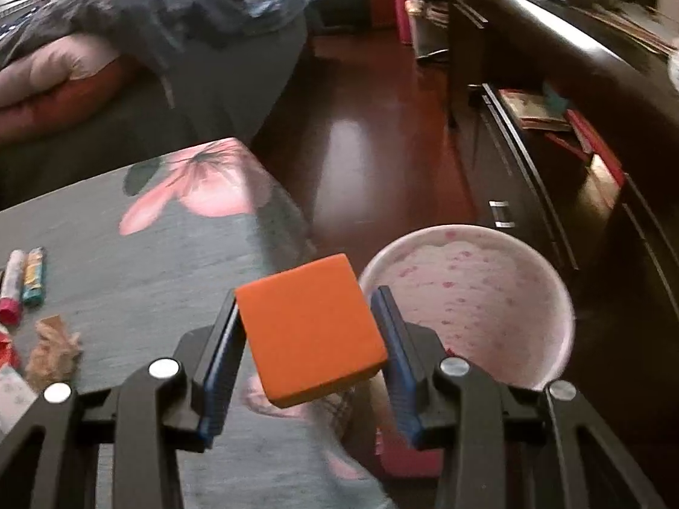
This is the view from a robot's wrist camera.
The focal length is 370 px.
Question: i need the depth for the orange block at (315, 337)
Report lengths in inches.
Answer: roughly 3.7 inches

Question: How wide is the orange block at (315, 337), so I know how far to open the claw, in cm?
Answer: roughly 3.3 centimetres

